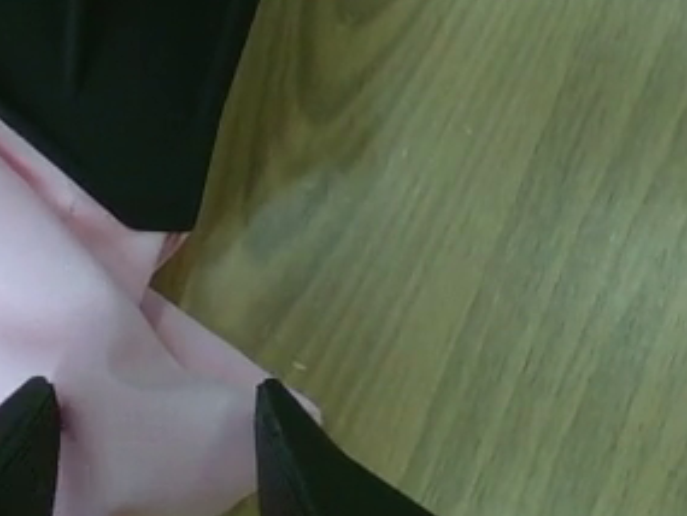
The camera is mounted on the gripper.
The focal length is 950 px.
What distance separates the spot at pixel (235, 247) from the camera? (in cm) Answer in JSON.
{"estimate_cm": 19.2}

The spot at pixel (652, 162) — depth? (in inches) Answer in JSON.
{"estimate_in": 7.6}

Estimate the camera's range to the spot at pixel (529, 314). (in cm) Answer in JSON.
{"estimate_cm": 19.1}

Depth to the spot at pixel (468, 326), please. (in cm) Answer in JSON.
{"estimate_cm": 19.1}

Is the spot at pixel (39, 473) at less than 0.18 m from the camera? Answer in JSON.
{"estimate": true}

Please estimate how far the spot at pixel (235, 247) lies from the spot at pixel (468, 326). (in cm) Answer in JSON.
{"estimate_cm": 4.9}

